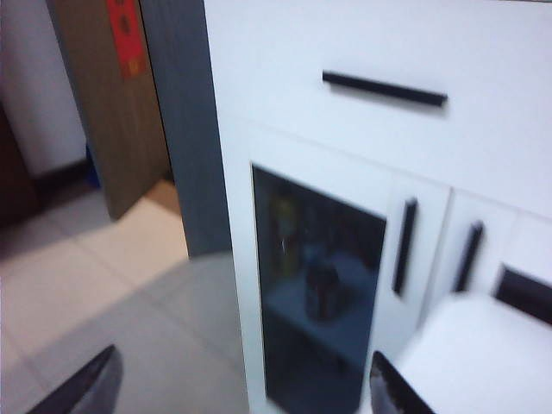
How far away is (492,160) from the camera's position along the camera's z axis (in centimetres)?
38.7

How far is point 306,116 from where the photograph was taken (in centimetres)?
52.8

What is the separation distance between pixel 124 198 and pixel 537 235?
6.419 feet

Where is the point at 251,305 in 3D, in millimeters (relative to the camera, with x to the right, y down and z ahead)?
(-65, 221, 867)

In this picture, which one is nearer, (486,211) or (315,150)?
(486,211)

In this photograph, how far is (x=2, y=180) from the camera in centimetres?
184.1

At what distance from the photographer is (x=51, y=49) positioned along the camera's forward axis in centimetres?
184.2

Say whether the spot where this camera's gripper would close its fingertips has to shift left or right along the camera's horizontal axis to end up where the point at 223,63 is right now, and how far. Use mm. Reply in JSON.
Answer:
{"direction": "left", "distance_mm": 78}

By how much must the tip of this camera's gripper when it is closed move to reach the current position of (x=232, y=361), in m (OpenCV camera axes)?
(-0.152, 0.481, 1.212)

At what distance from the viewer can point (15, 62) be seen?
5.726 ft

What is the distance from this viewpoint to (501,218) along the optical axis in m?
0.406

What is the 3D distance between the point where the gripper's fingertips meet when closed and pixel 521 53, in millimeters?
360

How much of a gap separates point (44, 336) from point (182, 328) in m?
0.479

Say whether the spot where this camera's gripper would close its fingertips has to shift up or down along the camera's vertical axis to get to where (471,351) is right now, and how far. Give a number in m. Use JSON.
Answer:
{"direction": "down", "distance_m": 0.108}

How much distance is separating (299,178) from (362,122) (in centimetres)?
15.1

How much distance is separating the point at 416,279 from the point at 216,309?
110.6 cm

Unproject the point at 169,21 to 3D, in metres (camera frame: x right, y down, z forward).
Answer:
(-0.328, -0.541, 1.161)

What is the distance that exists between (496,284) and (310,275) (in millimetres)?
350

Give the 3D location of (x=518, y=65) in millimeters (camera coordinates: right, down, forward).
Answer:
(204, -121, 338)

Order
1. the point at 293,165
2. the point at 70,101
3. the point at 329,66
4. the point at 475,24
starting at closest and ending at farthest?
the point at 475,24, the point at 329,66, the point at 293,165, the point at 70,101

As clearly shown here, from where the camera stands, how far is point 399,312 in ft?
1.857

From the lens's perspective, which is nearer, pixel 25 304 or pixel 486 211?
pixel 486 211

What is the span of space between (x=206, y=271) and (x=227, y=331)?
0.339 metres

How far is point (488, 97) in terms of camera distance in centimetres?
36.6

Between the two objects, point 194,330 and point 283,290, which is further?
point 194,330

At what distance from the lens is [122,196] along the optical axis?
2.008 metres

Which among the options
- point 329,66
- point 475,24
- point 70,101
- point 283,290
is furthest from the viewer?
point 70,101
